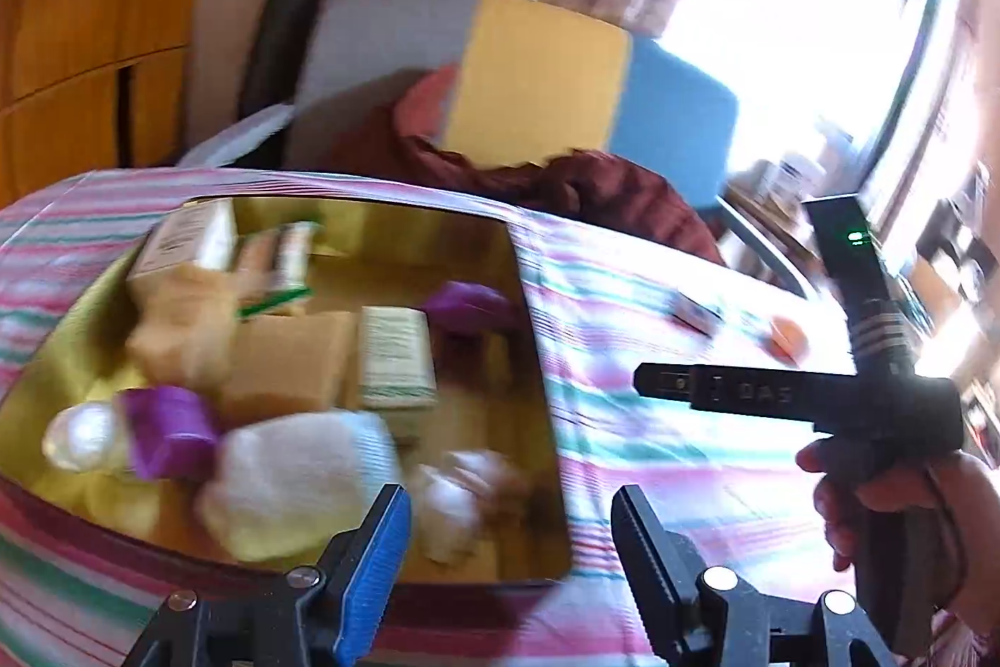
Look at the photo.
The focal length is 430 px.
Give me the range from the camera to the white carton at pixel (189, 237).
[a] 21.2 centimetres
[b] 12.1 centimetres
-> [a]
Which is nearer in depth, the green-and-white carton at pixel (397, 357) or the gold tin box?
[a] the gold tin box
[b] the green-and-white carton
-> [b]
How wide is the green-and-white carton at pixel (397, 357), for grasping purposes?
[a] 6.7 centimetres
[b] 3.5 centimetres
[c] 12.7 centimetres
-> [b]
